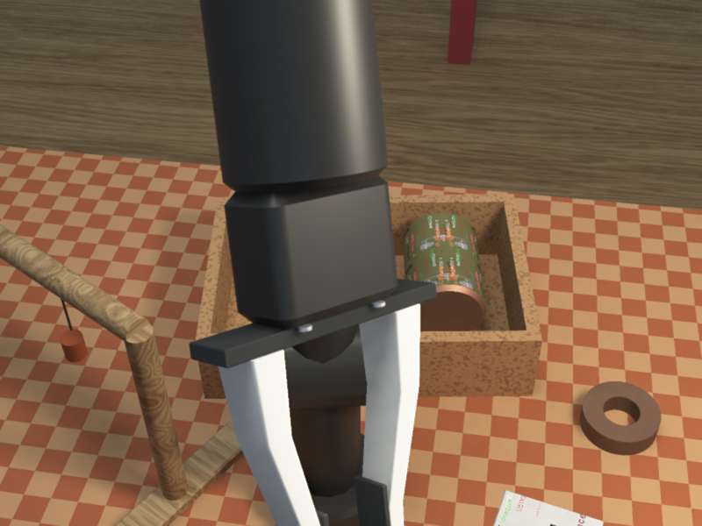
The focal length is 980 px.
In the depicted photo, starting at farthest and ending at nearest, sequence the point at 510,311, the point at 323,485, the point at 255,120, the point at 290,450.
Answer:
the point at 510,311 → the point at 323,485 → the point at 290,450 → the point at 255,120

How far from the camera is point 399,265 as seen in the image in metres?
1.02

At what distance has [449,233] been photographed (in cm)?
95.0

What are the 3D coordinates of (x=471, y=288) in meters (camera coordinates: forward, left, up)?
(0.903, -0.111, -0.024)

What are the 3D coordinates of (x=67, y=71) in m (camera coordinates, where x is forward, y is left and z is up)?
(2.703, 0.780, 0.527)

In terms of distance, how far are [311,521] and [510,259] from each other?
64.0 centimetres

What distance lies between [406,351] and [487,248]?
68.4 centimetres

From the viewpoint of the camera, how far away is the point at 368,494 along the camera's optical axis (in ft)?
1.20

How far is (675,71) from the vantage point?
8.744ft

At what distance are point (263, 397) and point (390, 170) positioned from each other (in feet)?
6.79

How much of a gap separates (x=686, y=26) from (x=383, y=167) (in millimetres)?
2768

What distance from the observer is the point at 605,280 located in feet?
3.31

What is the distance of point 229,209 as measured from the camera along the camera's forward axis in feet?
1.06

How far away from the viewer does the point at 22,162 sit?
1167mm

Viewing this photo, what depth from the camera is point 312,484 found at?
77.4cm

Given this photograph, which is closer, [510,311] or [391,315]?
[391,315]

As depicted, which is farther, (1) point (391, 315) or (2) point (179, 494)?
(2) point (179, 494)
